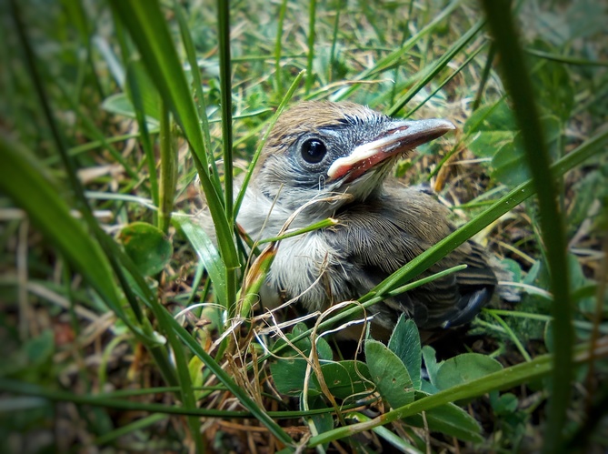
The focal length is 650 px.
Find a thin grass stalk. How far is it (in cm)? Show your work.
Pixel: (264, 142)
Endpoints: (234, 216), (300, 71)
Span in the image = sqrt((300 - 234)^2 + (216 - 71)^2) = 159 px
Physical span: about 2.9 cm
Distance = focal length * physical span / span in the image = 650 * 2.9 / 159 = 11.9 cm
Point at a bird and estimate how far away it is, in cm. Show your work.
Pixel: (362, 217)
Endpoints: (271, 132), (465, 323)
Span in the image = sqrt((465 - 271)^2 + (323 - 132)^2) = 272 px
Physical span: about 5.7 cm
Distance = focal length * physical span / span in the image = 650 * 5.7 / 272 = 13.6 cm
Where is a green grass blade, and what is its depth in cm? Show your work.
Pixel: (487, 217)
Endpoints: (362, 299), (607, 134)
Span in the image = sqrt((607 - 362)^2 + (299 - 134)^2) = 295 px
Physical span: about 4.7 cm
Distance = focal length * physical span / span in the image = 650 * 4.7 / 295 = 10.4 cm
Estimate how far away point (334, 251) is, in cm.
13.1
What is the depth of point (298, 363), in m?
0.114
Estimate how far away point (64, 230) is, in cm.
7.9
